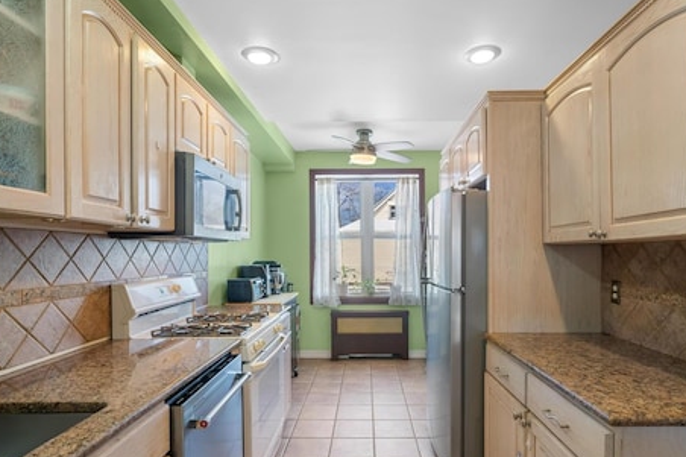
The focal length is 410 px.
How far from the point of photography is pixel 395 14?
2.15 metres

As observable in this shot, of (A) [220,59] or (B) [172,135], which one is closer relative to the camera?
(B) [172,135]

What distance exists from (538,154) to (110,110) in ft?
6.33

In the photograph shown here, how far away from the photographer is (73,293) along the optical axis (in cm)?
175

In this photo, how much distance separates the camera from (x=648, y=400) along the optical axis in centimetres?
108

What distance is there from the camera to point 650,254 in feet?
5.74

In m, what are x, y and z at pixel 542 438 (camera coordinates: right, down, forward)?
(0.73, 0.76, 1.38)

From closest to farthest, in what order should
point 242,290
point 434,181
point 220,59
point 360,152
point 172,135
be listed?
point 172,135
point 220,59
point 242,290
point 360,152
point 434,181

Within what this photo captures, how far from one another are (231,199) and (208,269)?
942mm

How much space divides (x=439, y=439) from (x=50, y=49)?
2514mm

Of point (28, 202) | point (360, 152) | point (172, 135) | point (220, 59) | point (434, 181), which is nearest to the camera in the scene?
point (28, 202)

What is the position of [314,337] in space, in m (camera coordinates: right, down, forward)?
(-0.34, 1.37, 4.98)

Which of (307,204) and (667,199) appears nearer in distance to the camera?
(667,199)

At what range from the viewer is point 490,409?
1.94 m

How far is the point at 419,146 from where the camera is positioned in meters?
4.85

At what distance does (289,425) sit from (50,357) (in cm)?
189

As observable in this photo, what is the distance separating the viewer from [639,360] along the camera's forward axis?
1.49 metres

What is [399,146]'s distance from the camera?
3.94 meters

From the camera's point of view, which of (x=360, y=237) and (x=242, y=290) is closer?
(x=242, y=290)

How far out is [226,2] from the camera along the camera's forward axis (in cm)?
210

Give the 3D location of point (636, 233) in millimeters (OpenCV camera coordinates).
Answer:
(1015, 18, 1348)

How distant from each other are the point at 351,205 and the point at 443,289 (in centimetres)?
298

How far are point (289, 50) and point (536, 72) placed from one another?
1634 mm
